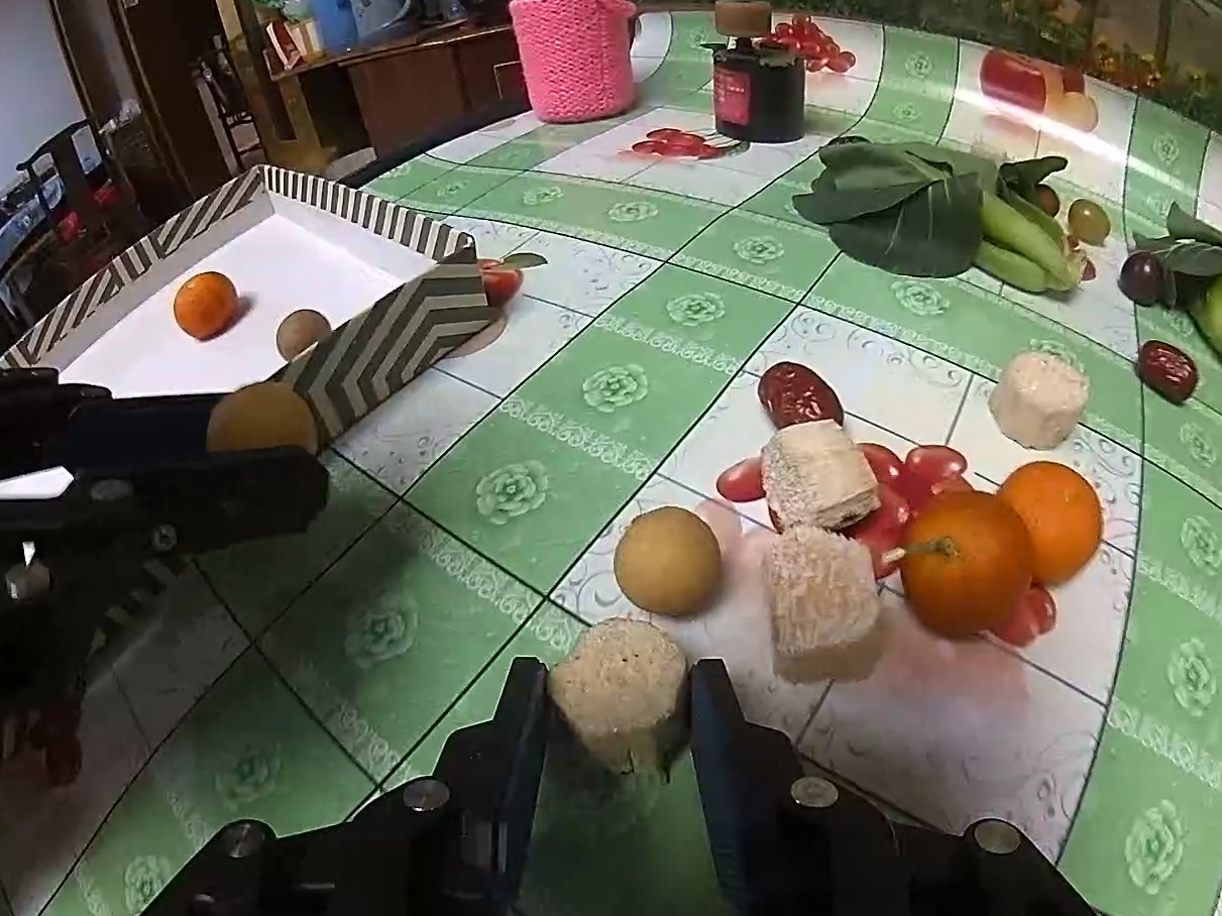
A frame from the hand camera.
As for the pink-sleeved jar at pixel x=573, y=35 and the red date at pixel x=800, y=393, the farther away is the pink-sleeved jar.
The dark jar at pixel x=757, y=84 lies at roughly 28.7 centimeters from the camera.
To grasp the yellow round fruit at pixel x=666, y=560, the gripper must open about 2.4 centimeters.
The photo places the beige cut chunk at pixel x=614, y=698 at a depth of 11.0 centimeters.
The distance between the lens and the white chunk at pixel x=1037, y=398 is 14.5 centimeters.
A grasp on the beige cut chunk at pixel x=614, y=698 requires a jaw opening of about 2.6 centimeters.
